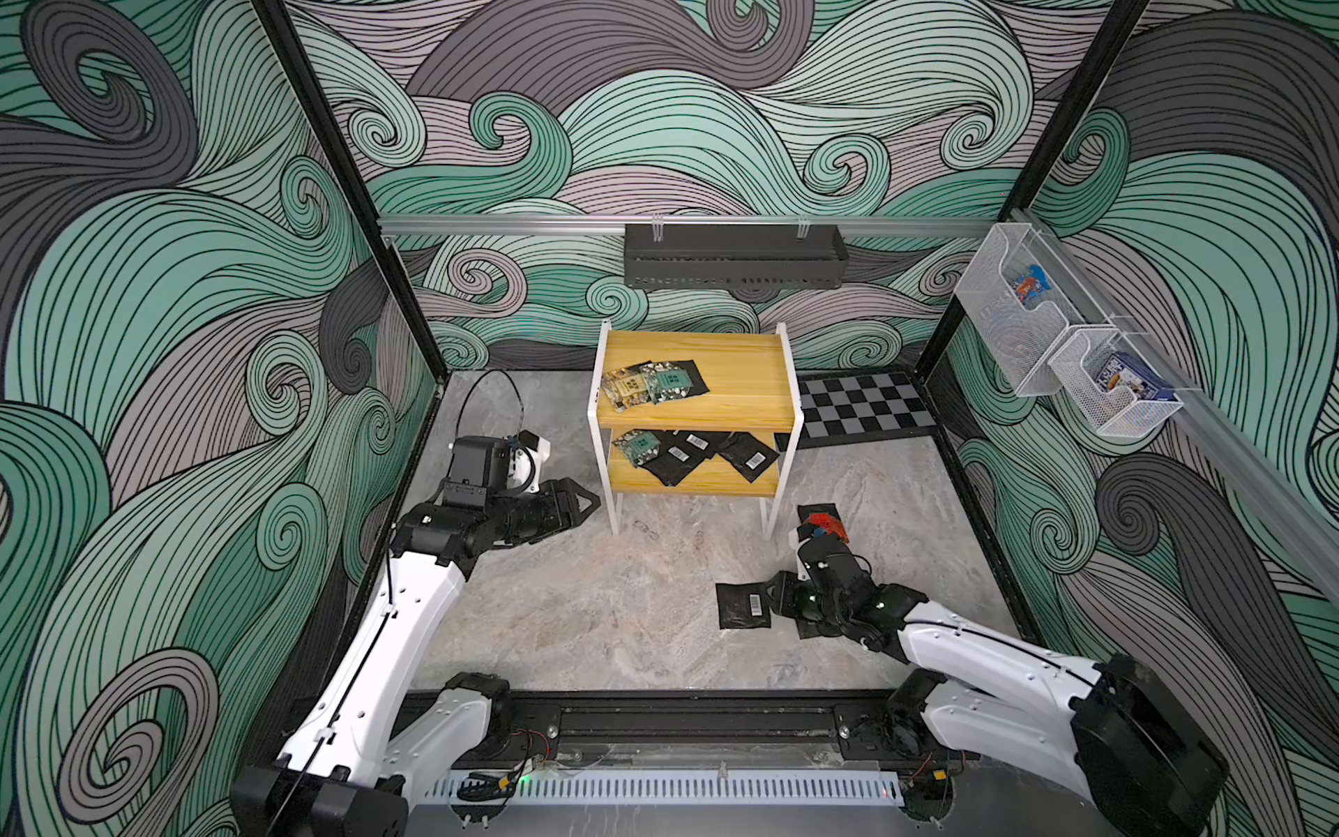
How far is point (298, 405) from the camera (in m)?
0.790
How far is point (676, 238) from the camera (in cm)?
97.3
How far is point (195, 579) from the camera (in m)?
0.614
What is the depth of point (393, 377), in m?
1.077
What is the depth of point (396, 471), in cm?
108.4
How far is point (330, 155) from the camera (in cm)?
85.7
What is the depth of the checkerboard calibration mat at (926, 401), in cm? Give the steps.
Endpoints: (911, 370), (941, 432)
Real size ≈ 16.3 cm
Size in the image = √((941 - 911)² + (432 - 370)²) = 69 px
Focal length ≈ 510 px
Depth = focal length × real size / size in the image = 510 × 16.3 / 69 = 120.5 cm
